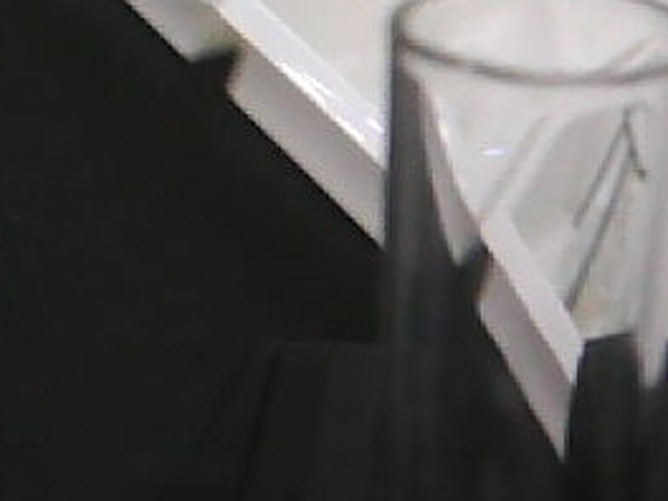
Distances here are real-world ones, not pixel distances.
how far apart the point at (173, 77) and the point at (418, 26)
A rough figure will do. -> around 53 centimetres
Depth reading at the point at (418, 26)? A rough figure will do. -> around 11 centimetres
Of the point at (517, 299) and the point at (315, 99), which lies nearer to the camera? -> the point at (517, 299)
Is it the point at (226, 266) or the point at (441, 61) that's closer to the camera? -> the point at (441, 61)
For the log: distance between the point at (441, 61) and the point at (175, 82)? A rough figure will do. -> around 53 centimetres
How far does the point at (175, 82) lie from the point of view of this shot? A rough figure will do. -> around 63 centimetres
